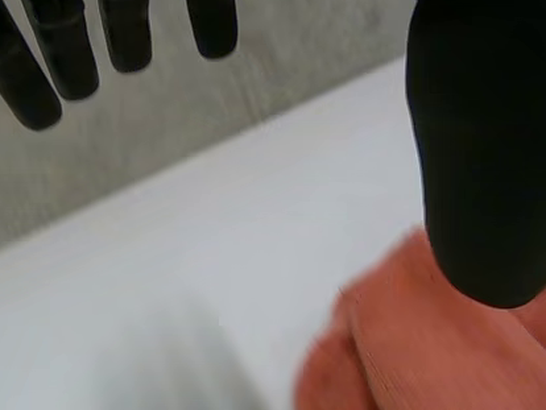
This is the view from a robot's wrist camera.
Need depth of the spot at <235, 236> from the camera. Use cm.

Roughly 48.8 centimetres.

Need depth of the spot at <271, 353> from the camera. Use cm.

Roughly 33.7 centimetres from the viewpoint.

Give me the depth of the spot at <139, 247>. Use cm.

Maybe 53.1 centimetres.

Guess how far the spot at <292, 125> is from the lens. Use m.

The depth is 0.688 metres.

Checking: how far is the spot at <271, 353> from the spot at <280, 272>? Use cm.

My estimate is 9.0 centimetres.

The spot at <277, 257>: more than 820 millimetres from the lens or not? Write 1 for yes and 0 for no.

0

